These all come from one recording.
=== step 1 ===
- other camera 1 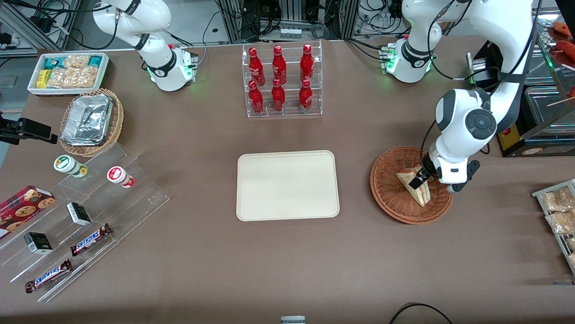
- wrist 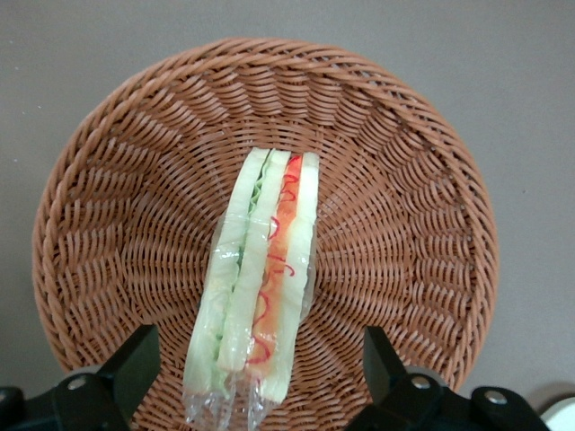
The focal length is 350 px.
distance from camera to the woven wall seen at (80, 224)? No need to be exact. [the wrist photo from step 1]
Roughly 23 cm
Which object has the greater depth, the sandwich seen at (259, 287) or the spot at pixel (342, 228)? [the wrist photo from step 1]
The spot at pixel (342, 228)
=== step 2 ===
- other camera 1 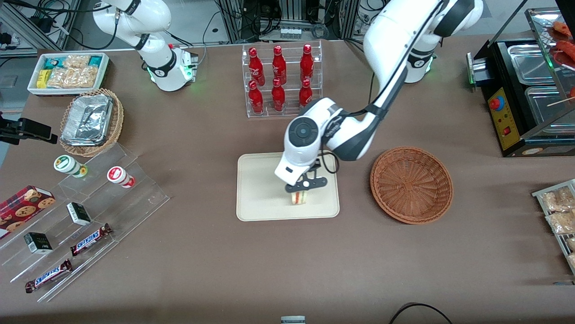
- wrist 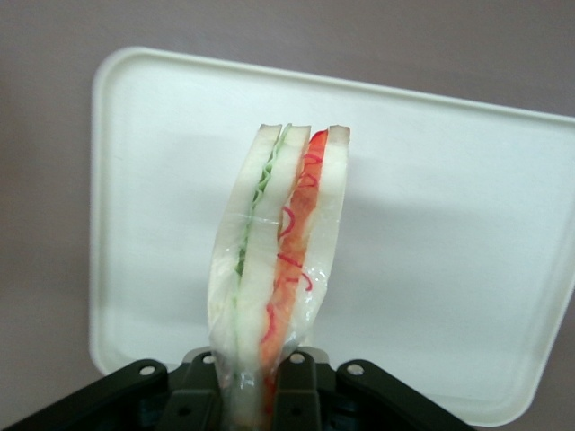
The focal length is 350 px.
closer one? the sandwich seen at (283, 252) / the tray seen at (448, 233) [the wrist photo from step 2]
The sandwich
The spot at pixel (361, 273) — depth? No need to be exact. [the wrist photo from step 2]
Roughly 28 cm
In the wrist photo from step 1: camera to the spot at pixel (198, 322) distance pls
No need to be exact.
Roughly 16 cm
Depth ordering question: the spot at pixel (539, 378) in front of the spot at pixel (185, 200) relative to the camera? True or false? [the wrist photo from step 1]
False
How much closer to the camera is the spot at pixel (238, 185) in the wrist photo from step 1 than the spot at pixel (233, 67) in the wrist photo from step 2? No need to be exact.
4 cm
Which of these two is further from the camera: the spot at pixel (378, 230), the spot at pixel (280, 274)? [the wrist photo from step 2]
The spot at pixel (378, 230)
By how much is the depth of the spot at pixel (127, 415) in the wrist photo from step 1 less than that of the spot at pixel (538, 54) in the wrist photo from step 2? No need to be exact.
13 cm
